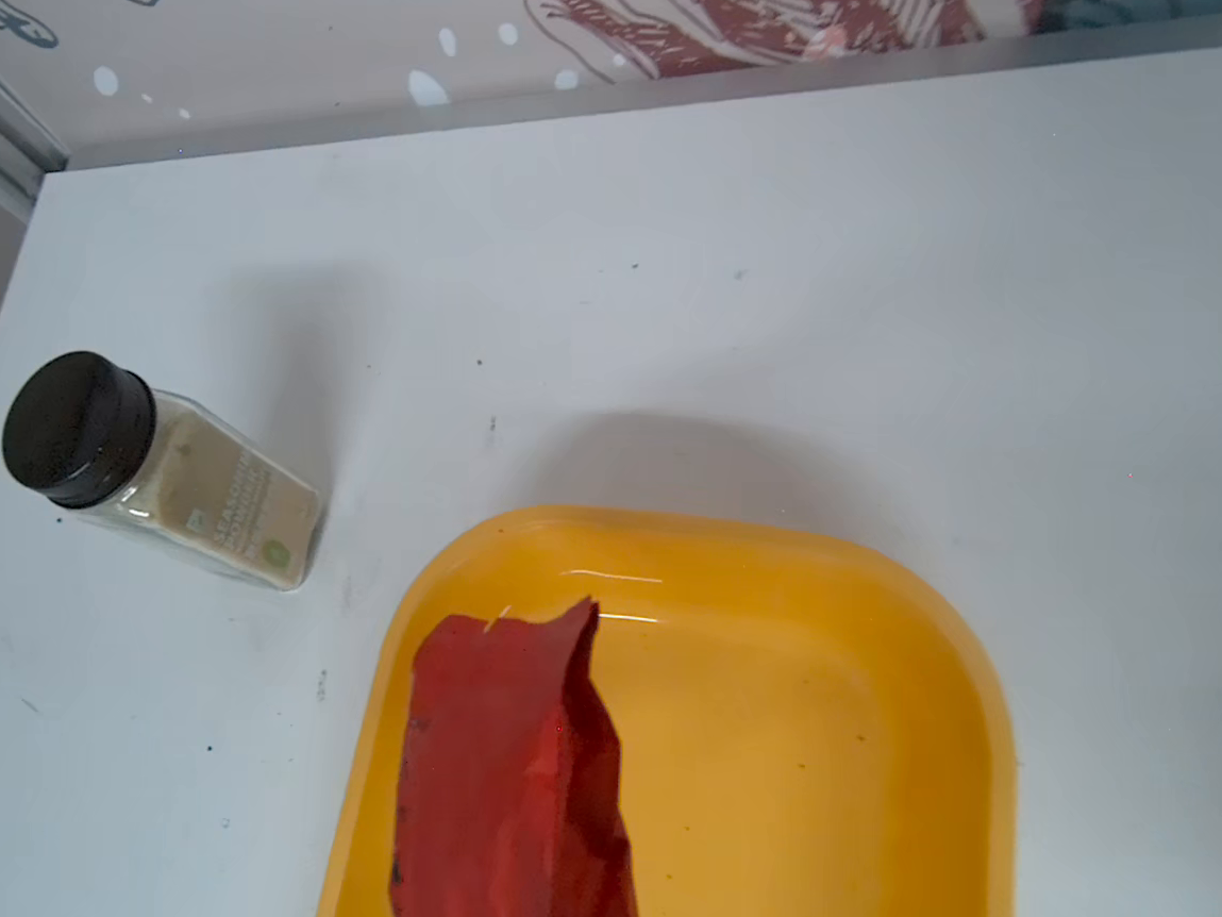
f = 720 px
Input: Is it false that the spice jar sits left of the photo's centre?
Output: no
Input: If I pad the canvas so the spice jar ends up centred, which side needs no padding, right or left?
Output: right
